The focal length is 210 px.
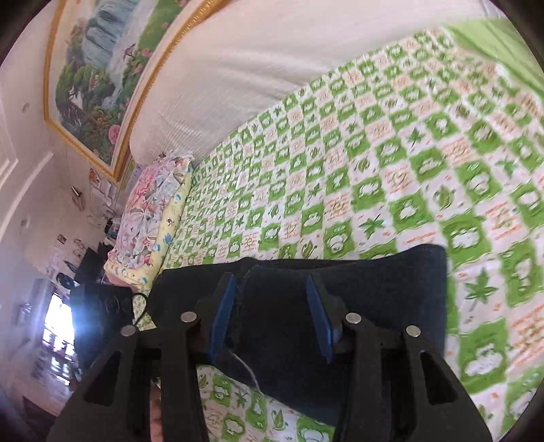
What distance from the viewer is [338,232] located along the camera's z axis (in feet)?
0.703

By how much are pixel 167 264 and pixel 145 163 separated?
0.504m

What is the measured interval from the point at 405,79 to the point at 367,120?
0.389 ft

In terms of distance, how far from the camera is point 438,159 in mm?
155

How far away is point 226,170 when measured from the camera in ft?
1.865

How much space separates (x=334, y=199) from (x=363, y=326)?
199mm

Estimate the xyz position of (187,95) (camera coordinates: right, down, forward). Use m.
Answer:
(-0.240, -0.378, 0.492)

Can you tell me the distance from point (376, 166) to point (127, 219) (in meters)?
0.697

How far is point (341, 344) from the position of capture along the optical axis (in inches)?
2.65

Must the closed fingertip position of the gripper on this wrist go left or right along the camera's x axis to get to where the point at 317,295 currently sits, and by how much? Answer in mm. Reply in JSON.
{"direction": "right", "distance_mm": 21}

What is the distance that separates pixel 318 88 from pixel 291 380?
49.4 centimetres

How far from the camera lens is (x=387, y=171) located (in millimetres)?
204

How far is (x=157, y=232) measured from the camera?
594 mm

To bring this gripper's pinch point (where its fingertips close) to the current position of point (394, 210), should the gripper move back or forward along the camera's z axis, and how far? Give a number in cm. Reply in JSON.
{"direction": "forward", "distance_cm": 4.5}

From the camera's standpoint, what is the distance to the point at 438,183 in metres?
0.147

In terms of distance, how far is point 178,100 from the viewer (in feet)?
1.672

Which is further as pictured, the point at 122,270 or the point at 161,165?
the point at 161,165

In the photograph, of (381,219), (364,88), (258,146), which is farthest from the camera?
(258,146)

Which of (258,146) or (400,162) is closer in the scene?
(400,162)

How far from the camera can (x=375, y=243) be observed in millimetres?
170

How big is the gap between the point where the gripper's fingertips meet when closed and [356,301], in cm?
6.2

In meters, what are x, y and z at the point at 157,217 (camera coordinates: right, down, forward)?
(-0.361, -0.024, 0.601)

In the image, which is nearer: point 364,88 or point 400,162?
point 400,162

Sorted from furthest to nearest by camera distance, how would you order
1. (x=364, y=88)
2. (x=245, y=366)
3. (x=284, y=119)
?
(x=284, y=119) > (x=364, y=88) > (x=245, y=366)

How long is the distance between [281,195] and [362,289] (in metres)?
0.241

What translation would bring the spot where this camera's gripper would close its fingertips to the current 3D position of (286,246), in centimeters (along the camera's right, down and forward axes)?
(2.0, -0.7, 14.7)

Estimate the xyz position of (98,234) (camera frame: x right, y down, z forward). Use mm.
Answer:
(-2439, 144, 2222)
